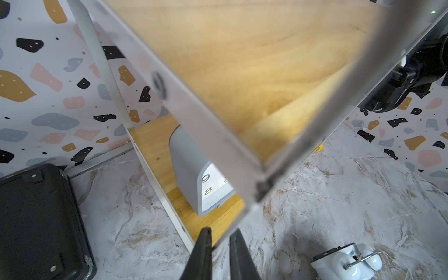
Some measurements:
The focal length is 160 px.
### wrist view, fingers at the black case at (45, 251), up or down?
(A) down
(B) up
A

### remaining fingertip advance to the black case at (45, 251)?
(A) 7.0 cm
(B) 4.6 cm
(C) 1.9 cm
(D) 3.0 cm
A

